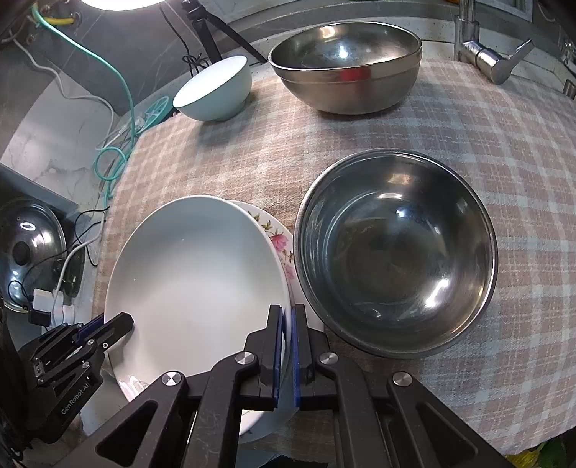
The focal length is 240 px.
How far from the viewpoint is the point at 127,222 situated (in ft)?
0.96

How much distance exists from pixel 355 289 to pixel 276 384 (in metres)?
0.09

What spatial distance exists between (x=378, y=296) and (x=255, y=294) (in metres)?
0.08

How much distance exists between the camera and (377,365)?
13.5 cm

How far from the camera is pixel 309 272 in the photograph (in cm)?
11.0

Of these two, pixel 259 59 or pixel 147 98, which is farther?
pixel 147 98

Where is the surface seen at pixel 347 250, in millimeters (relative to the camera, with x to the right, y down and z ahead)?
(38, 10, 147)

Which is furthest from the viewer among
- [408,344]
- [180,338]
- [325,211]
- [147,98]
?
[147,98]

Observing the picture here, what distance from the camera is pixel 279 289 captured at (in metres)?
0.13

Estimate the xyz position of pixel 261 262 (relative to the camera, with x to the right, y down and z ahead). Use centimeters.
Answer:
(-1.7, 1.8, 14.6)

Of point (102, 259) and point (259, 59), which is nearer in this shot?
point (102, 259)

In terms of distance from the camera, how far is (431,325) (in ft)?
0.34

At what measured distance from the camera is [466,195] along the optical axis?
0.340ft

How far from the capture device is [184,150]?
29.1cm

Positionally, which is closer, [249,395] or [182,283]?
[249,395]

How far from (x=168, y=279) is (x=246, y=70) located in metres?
0.24

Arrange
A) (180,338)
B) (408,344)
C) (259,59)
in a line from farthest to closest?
(259,59) > (180,338) > (408,344)

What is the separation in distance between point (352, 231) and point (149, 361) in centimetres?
19.1

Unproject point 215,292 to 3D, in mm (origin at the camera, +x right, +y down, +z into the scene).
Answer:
(-53, 42, 163)

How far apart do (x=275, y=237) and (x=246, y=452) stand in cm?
19.0

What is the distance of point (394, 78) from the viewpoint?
0.14m

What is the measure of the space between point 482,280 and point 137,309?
0.26 m

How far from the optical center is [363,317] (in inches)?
5.01
